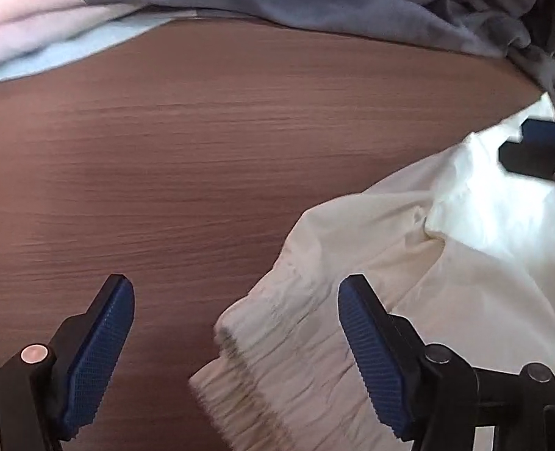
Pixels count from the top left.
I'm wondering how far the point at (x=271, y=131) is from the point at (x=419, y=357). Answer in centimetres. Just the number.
17.5
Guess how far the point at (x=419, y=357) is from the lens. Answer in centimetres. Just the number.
8.0
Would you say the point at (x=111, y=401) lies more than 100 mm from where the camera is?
yes
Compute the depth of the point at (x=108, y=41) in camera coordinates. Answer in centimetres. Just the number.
23.7
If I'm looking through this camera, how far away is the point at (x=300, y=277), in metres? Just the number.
0.155
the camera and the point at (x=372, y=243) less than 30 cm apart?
yes
